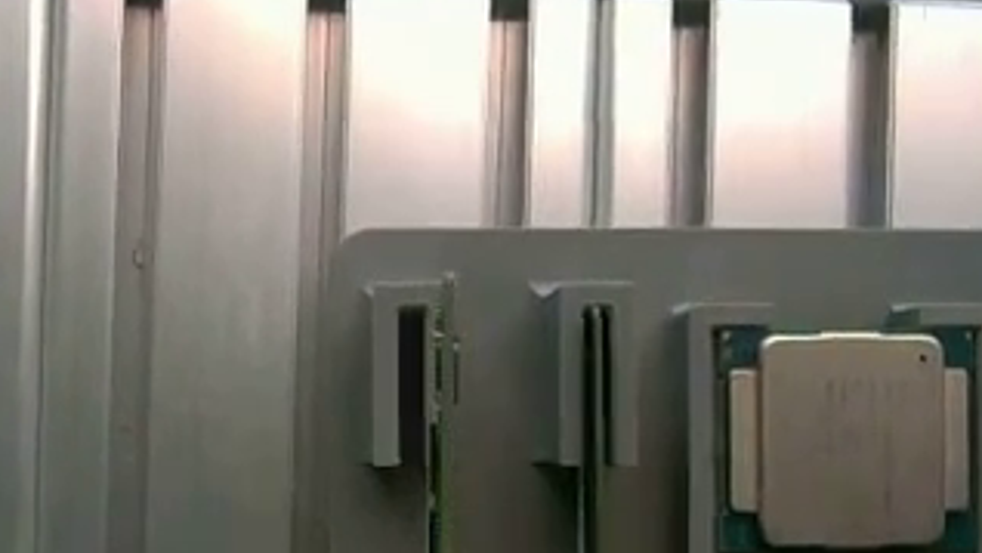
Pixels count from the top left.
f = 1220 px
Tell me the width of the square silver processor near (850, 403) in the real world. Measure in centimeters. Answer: 4cm
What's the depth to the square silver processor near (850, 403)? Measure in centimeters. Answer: 24cm
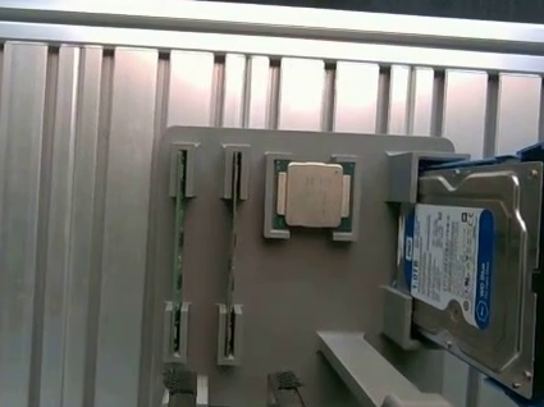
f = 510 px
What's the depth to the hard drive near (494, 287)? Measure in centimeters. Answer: 23cm
